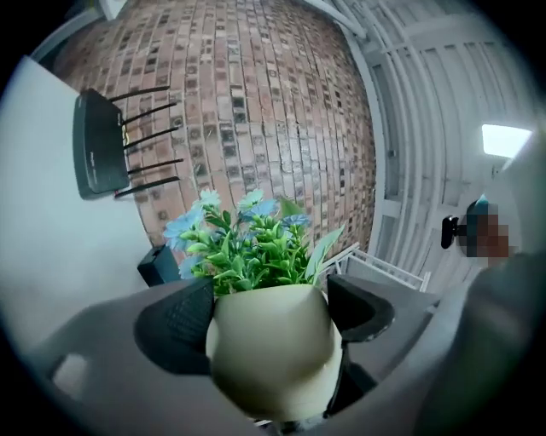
As far as I can tell, the point at (229, 201) is 49.4 centimeters from the camera.
The point at (316, 177) is at a depth of 66.2 centimeters.
Measured from the camera, the point at (283, 192) is 59.3 centimeters away.
Between the point at (371, 239) and the point at (190, 126), the object deeper in the scene is the point at (371, 239).
A string stretched from the point at (371, 239) to the point at (283, 192) would measure 124.7 centimeters.
Along the camera's viewing axis, the point at (175, 203) is 40.6 centimeters out.
Straight-line distance, the point at (232, 140) to the point at (229, 201): 23.8 centimeters.
